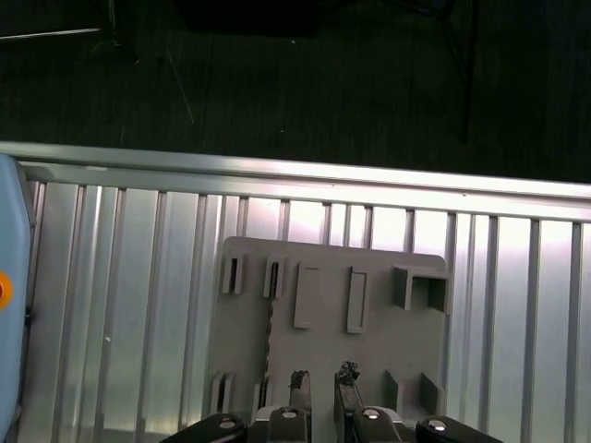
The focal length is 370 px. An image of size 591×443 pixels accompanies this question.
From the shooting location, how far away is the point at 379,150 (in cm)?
114.2

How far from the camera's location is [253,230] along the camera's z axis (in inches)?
13.74

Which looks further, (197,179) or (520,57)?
(520,57)

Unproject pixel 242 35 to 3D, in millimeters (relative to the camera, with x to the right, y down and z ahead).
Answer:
(-169, -624, 1187)

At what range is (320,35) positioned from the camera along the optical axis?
3.883 feet

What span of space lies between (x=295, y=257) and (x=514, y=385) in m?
0.237

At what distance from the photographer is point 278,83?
3.845 feet

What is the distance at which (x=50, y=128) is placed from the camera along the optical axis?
118.3cm

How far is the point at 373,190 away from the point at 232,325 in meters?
0.184

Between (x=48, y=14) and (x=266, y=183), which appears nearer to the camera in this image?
(x=266, y=183)

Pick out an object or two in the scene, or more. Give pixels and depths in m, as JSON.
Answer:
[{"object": "tray", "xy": [379, 344], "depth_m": 0.336}]

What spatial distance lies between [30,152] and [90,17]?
109.0 cm

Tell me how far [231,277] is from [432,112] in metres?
1.048

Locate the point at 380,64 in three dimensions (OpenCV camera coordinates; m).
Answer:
(0.279, -0.523, 1.171)

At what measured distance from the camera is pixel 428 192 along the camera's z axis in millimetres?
349

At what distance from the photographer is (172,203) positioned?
35.2 centimetres

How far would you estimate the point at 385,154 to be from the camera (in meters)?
1.141
